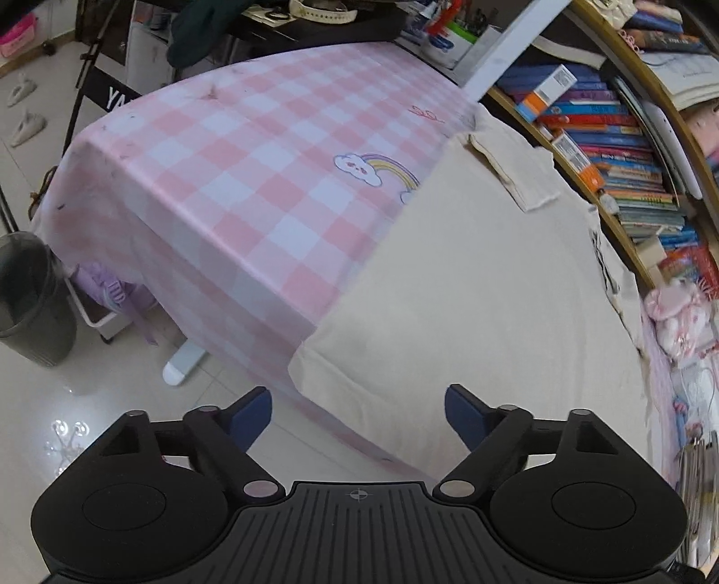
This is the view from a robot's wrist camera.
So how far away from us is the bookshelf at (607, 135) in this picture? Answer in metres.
0.494 m

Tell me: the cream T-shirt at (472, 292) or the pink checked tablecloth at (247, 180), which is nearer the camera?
the pink checked tablecloth

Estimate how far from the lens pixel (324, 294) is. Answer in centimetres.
18.6 cm

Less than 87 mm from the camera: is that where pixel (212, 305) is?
nope

